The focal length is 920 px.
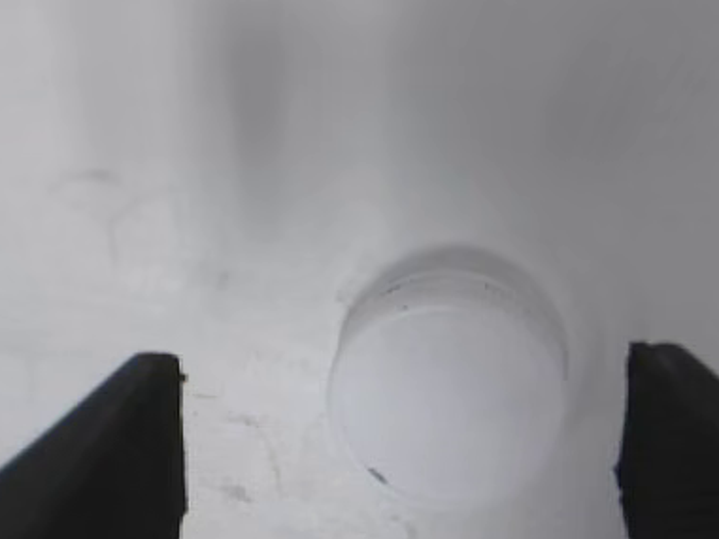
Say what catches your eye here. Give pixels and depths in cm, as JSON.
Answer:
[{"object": "cap", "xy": [448, 370], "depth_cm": 15.6}]

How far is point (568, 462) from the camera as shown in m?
0.161

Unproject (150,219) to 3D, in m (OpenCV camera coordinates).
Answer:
(-0.035, -0.008, 0.156)

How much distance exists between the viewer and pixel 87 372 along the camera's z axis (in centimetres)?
16.8

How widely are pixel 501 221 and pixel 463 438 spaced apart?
0.128ft

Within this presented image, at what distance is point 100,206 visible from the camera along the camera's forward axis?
15.6cm

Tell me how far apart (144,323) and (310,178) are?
0.132ft

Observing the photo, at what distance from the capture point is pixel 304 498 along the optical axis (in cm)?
17.1

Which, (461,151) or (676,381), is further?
(461,151)

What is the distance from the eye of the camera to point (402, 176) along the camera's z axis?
0.147m

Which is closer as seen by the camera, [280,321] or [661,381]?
[661,381]

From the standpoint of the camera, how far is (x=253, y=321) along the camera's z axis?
0.160m

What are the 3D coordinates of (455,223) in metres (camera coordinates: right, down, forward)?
(0.016, -0.007, 0.148)

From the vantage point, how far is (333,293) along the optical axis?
0.156 metres

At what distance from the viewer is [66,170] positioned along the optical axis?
15.5cm

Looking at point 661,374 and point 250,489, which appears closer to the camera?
point 661,374
